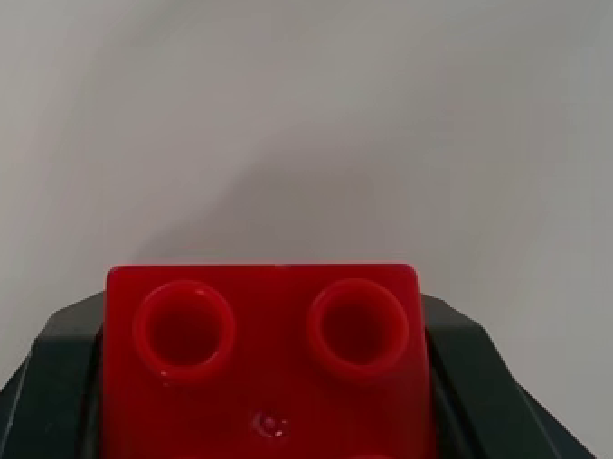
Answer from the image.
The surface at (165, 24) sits 12.8 centimetres from the camera.
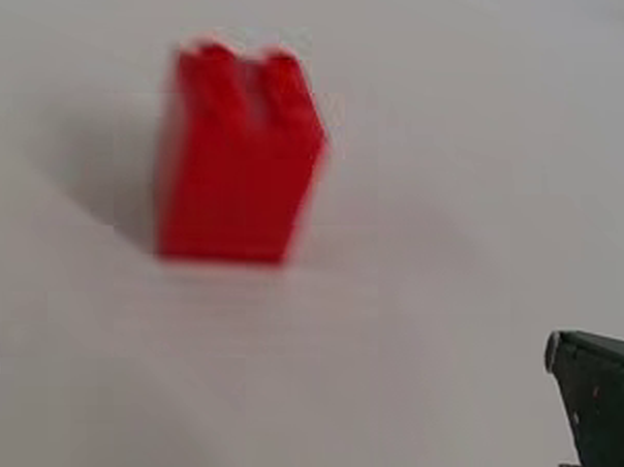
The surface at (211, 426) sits 16.3 centimetres from the camera.
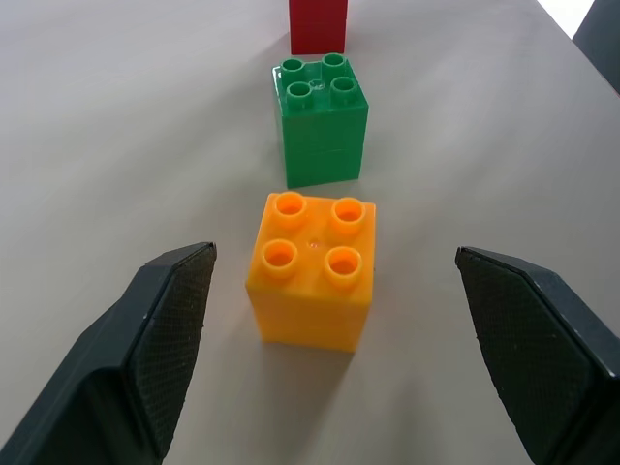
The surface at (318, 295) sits 9.9 centimetres from the camera.
